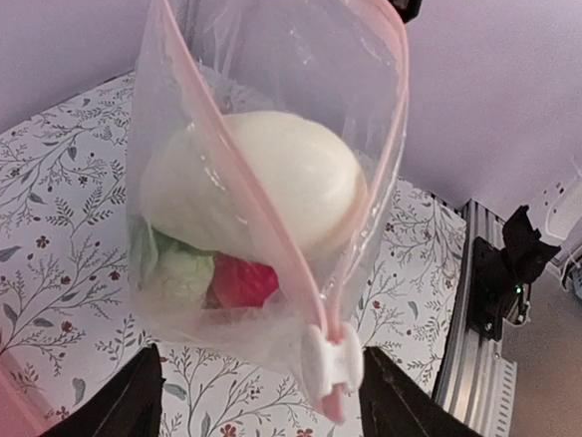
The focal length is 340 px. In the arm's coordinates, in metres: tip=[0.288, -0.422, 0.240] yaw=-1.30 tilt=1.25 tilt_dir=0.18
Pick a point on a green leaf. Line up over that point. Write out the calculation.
Green leaf: pixel (5, 254)
Spot straight below the gripper: (196, 428)
Error right in the image ~ -0.241 m
Error up in the image ~ 0.140 m
Image right, in the arm's axes = (cos(yaw), sin(yaw)) = (cos(-1.30), sin(-1.30)) = (0.267, -0.964)
Image up, in the arm's axes = (-sin(yaw), cos(yaw)) = (0.964, 0.267)
Move = error right * image right + error up * image up = -0.241 * (0.267, -0.964) + 0.140 * (0.964, 0.267) = (0.071, 0.270) m
New position = tip + move = (0.288, -0.422) + (0.071, 0.270) = (0.359, -0.152) m
Distance to move = sqrt(0.071**2 + 0.270**2) = 0.279 m
Already lined up (within 0.02 m)? 0.279 >= 0.02, so no
